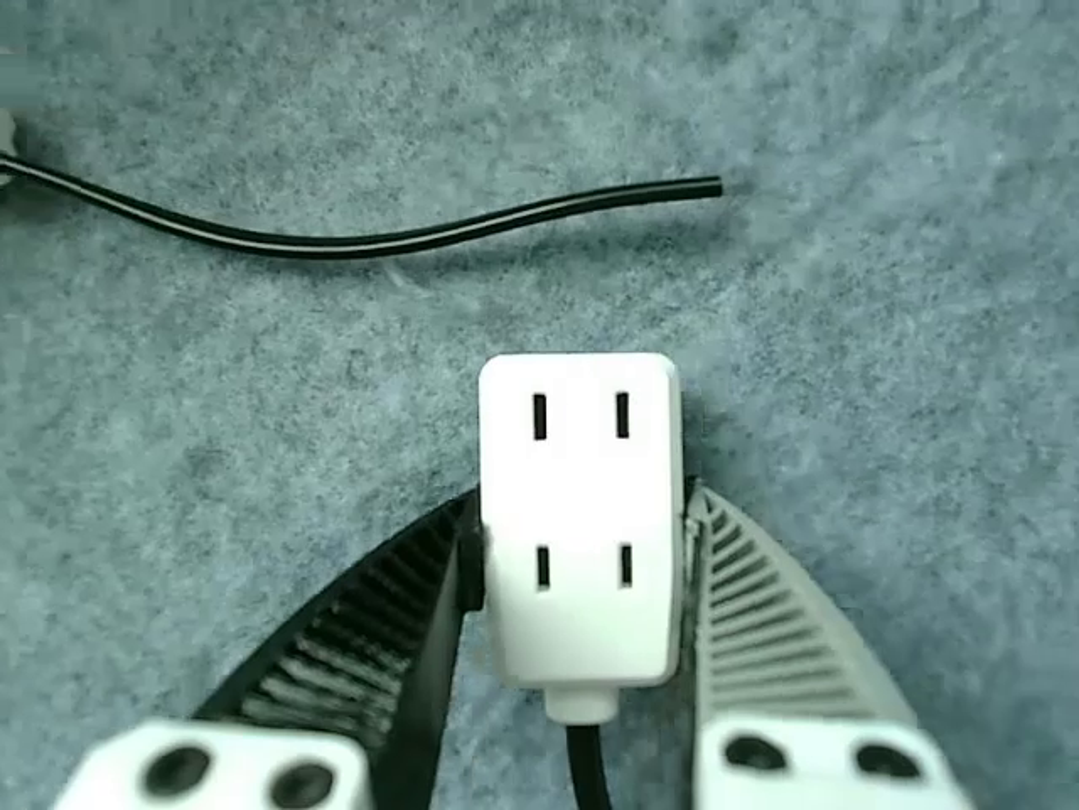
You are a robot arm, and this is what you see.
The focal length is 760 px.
the white socket est. width: 0.03 metres
the white socket depth value: 0.11 metres
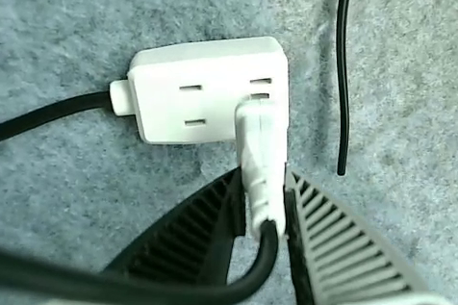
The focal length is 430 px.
the white two-prong plug est. width: 0.01 metres
the white rectangular outlet socket block depth value: 0.14 metres
